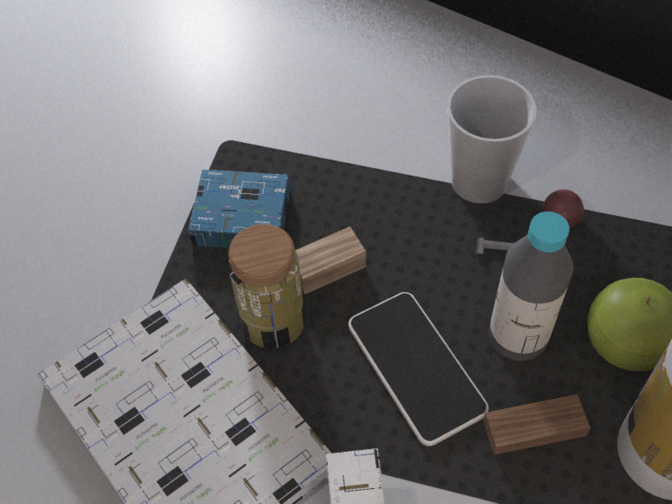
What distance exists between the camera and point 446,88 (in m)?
1.040

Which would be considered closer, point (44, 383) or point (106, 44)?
point (44, 383)

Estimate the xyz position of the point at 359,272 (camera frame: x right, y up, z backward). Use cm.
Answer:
(2.3, -2.0, -90.7)

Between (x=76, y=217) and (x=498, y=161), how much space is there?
432mm

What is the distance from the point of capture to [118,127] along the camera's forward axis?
1.021 metres

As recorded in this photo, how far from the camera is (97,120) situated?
3.370ft

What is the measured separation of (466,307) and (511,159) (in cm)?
14.9

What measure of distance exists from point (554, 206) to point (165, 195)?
0.398 meters

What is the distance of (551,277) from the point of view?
0.741 metres

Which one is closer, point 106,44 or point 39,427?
point 39,427

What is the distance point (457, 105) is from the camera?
90.2 centimetres

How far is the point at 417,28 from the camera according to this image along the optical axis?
1.094 m

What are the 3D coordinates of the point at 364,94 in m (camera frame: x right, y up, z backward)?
(0.032, 0.177, -1.038)

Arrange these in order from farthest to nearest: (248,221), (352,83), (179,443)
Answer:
(352,83), (248,221), (179,443)

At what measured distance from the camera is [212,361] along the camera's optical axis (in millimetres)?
832

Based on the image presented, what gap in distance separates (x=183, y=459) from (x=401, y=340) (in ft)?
0.737

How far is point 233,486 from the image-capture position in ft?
2.519
